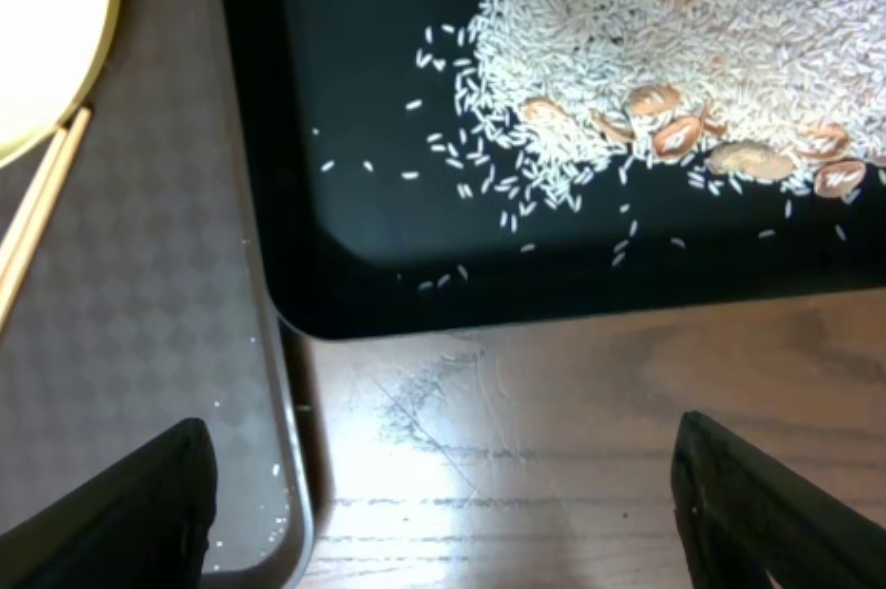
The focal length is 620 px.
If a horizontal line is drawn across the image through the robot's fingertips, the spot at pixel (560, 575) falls below it.
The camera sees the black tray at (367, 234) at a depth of 25.9 cm.
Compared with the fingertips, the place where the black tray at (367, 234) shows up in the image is higher.
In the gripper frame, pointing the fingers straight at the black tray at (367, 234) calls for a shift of 2.8 cm left and 3.3 cm down.
